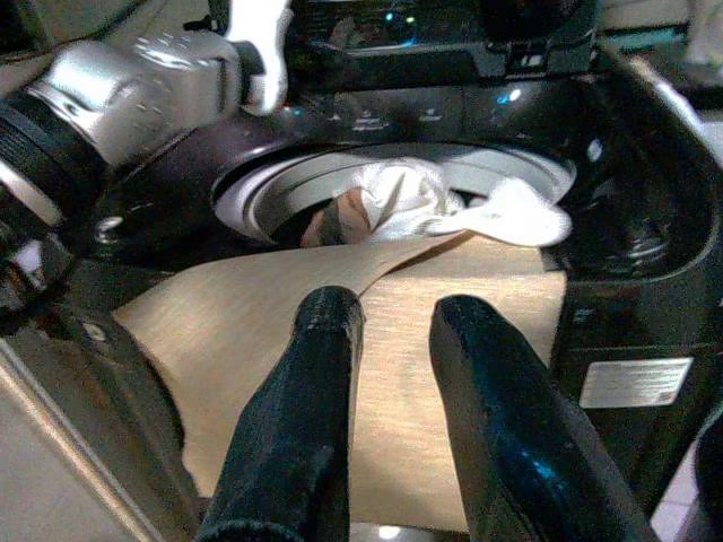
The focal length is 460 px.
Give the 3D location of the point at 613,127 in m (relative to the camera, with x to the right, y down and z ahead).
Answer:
(0.242, -0.133, 0.433)

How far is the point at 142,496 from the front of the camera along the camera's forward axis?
0.543 meters

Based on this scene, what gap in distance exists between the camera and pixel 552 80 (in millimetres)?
552

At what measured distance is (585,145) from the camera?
1.610ft

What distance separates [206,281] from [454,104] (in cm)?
43.2

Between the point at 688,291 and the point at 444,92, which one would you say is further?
the point at 444,92

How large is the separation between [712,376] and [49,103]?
1.404 feet

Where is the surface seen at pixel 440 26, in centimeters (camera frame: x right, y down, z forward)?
(9.4, -28.7, 54.3)

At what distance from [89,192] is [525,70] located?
50.7cm

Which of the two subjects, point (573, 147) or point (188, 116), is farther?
point (573, 147)

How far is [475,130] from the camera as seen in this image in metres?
0.621

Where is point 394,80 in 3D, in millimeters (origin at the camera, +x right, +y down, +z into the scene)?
(44, -244, 599)

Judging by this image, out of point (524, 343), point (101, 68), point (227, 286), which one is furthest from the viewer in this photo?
point (227, 286)

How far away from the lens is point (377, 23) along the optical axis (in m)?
0.555

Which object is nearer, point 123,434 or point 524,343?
point 524,343

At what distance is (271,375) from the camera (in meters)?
0.073

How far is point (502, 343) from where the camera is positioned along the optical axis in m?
0.076

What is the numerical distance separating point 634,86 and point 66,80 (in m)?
0.462

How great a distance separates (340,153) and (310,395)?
2.059 ft

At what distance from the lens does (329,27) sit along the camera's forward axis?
57.2 centimetres

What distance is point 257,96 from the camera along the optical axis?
0.332 metres

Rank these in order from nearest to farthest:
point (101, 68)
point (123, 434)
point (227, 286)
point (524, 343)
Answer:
point (524, 343), point (101, 68), point (227, 286), point (123, 434)

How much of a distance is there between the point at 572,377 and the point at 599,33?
1.448 ft
